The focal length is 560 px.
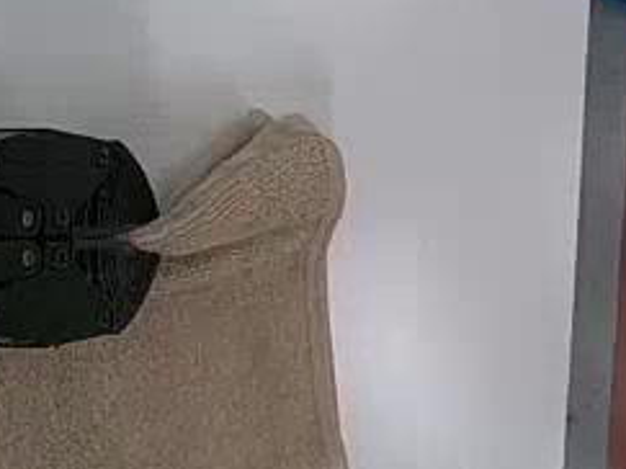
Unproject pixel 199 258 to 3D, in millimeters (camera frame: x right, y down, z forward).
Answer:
(-47, 10, 237)

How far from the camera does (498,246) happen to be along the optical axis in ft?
1.146

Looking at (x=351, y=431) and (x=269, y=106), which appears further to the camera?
(x=351, y=431)

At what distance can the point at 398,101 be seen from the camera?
28.3 cm

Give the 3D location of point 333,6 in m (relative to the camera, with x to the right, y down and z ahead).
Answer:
(0.010, -0.103, 0.251)

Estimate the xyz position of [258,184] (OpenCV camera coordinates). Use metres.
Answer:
(-0.022, -0.021, 0.234)

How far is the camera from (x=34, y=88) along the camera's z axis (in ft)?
0.637

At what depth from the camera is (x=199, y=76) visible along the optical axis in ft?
0.737

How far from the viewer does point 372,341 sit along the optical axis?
311 mm

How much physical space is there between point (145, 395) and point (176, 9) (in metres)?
0.155

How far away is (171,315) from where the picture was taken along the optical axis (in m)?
0.236

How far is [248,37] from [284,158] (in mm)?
52

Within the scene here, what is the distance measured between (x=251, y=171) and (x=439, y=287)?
0.499 ft

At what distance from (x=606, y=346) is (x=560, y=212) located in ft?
6.756

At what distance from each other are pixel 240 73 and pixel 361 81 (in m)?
0.064

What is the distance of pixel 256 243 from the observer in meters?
0.250

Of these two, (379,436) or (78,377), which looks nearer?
(78,377)

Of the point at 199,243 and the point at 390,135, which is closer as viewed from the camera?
the point at 199,243

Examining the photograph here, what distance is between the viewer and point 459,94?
30.4 cm

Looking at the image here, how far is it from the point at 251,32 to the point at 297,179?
0.064m

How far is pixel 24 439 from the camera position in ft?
0.700

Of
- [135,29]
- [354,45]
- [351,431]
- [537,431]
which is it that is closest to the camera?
[135,29]

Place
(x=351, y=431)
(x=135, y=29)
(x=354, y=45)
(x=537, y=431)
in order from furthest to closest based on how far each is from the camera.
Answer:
(x=537, y=431) → (x=351, y=431) → (x=354, y=45) → (x=135, y=29)
